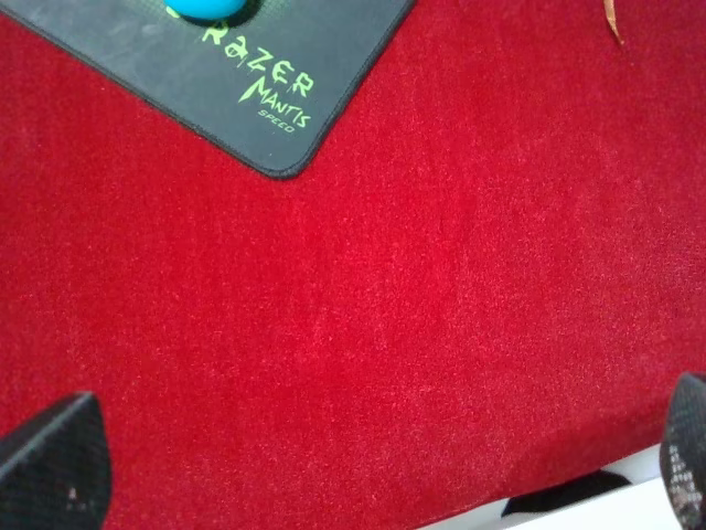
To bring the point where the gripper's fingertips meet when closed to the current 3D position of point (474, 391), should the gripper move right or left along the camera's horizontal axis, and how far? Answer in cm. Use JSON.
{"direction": "right", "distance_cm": 6.4}

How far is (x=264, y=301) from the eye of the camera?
38.6 cm

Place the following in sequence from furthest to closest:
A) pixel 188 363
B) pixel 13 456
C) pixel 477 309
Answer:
pixel 477 309
pixel 188 363
pixel 13 456

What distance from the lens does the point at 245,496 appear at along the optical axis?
36.8cm

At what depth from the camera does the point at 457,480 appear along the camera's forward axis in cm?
38.3

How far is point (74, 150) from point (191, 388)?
152 mm

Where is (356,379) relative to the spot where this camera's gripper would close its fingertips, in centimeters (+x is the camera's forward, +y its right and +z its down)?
(26.2, -0.5, 3.4)

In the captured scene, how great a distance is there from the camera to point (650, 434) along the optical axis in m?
0.401

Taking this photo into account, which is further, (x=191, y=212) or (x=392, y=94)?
(x=392, y=94)

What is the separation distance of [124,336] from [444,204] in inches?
7.90

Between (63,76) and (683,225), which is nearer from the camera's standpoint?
(63,76)

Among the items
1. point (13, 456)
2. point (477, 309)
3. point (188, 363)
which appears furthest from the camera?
point (477, 309)

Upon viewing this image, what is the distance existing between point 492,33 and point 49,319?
317 millimetres

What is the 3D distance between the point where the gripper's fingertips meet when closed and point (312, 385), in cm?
26.2

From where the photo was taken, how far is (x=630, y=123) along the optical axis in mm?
432

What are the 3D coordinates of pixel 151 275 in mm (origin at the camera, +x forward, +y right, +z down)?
(381, -118, 4)

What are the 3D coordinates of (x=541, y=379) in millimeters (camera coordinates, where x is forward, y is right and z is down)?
(398, 107, 65)

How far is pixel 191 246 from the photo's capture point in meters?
0.386

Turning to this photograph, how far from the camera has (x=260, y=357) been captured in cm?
38.1

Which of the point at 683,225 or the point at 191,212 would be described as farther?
the point at 683,225

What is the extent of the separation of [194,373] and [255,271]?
67 mm

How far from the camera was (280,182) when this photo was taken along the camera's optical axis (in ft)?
1.306

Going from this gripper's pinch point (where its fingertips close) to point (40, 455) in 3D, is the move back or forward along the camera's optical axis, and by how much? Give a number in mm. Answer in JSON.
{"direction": "back", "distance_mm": 26}

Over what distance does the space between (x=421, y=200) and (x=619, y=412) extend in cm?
17.2

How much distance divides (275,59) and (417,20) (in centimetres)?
9.4

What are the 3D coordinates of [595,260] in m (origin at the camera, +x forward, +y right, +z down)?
(0.414, 0.145, -0.005)

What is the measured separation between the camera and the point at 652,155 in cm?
43.0
